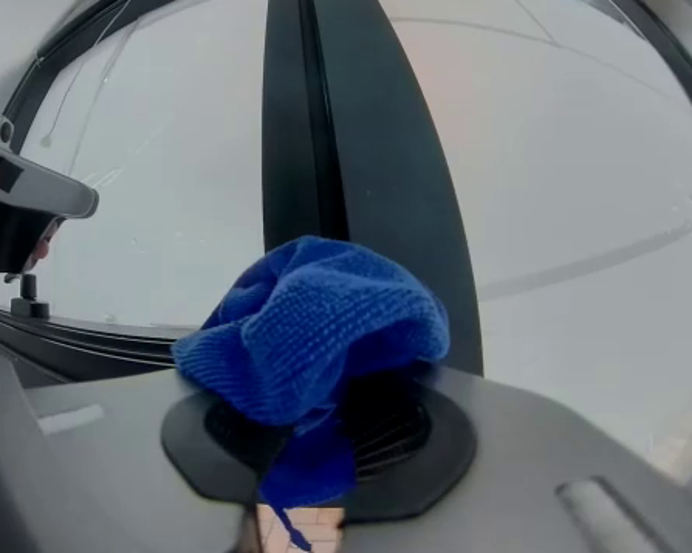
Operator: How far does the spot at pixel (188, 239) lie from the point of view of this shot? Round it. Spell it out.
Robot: Twenty-one centimetres.
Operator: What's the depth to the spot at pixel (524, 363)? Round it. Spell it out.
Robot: Twenty-one centimetres.
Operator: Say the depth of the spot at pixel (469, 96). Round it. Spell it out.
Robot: Twenty-two centimetres.
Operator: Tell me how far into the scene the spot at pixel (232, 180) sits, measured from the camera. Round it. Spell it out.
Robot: Twenty-one centimetres.
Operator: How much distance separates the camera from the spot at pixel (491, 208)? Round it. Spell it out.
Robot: Twenty-one centimetres.
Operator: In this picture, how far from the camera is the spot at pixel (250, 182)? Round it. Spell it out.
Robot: Twenty-one centimetres.
